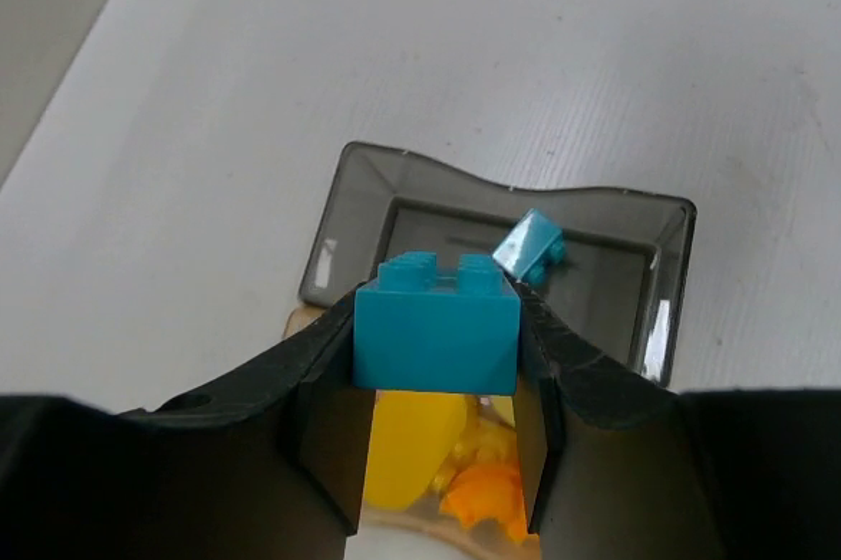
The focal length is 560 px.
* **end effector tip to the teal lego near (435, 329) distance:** 0.032 m
